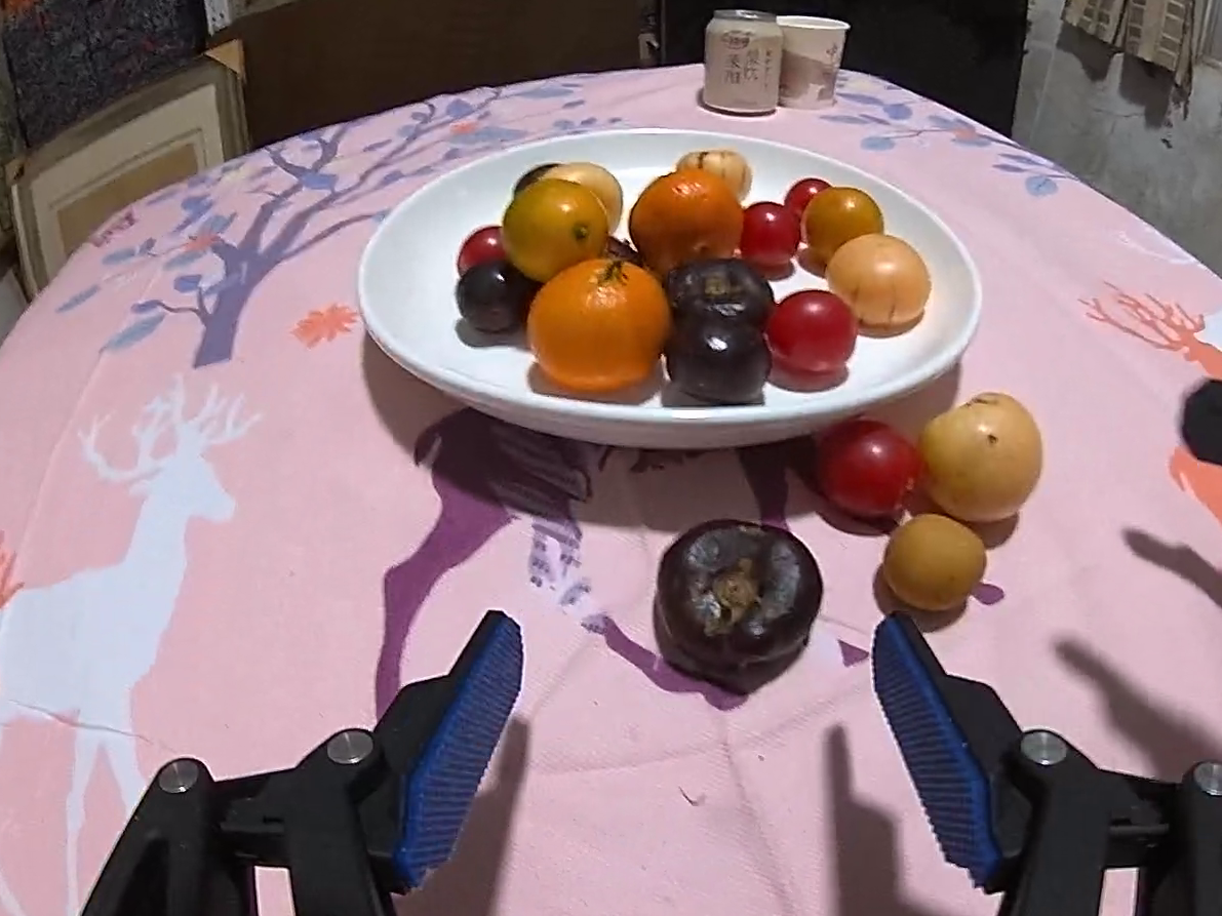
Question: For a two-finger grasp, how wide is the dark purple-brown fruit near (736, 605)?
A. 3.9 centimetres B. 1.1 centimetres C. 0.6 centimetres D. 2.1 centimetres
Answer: A

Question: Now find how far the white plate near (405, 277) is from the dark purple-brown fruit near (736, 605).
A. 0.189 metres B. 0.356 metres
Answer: A

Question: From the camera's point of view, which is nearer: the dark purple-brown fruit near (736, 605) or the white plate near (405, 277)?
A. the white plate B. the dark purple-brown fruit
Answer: B

